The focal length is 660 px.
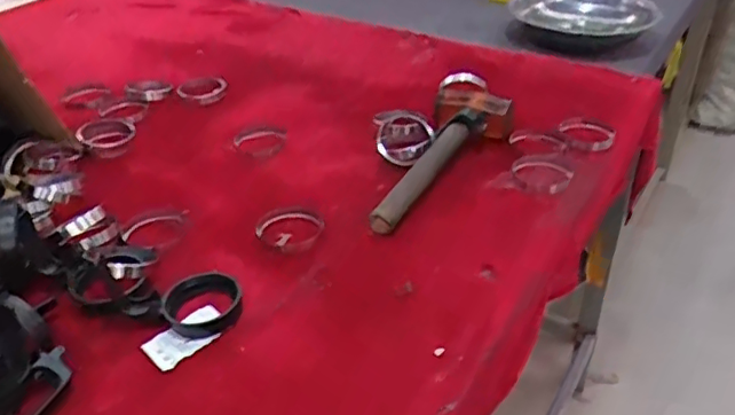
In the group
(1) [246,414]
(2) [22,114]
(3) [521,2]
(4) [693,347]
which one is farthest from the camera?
(4) [693,347]

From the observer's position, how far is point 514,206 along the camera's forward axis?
706 millimetres

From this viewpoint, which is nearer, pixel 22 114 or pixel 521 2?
pixel 22 114

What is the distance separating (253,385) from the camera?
52.1 centimetres

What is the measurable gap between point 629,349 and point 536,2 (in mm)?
661

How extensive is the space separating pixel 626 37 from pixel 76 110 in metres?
0.759

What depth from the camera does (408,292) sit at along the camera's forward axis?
596mm

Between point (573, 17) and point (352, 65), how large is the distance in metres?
0.329

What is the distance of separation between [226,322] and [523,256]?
1.098ft

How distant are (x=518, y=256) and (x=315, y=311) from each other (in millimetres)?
251

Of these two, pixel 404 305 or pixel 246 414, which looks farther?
pixel 404 305

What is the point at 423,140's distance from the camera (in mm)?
795

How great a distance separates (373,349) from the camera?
0.554 meters

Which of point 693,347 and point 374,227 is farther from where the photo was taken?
point 693,347

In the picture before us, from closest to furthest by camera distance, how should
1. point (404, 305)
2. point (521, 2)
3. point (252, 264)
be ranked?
point (404, 305) → point (252, 264) → point (521, 2)

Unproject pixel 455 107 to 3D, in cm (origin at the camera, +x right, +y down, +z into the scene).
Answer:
(10.6, -12.2, 80.3)

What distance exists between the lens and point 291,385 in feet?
1.713

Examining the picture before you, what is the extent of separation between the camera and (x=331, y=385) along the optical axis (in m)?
0.528

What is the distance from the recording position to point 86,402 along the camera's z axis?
0.508m

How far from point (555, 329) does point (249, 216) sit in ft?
2.243

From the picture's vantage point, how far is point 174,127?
0.866 meters

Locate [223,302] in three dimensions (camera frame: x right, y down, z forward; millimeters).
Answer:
(-132, 87, 605)

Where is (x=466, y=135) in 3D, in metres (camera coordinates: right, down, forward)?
(0.113, -0.082, 0.753)
